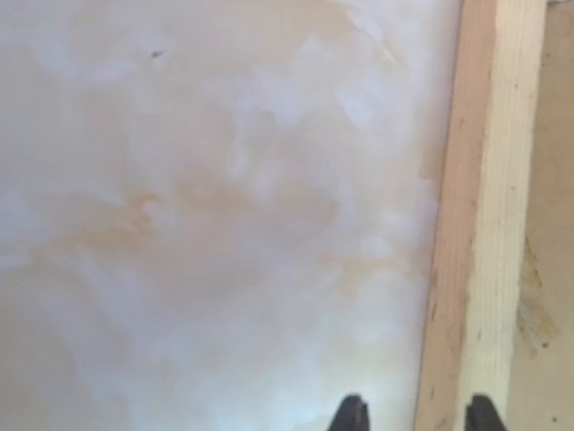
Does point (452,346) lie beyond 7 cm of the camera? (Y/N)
Y

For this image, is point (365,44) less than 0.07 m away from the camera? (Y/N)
N

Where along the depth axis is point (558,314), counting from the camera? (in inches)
5.4 in

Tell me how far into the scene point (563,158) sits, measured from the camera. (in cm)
13.4 cm

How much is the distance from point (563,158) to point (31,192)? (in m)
0.128 m

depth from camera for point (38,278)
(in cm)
12.3 cm

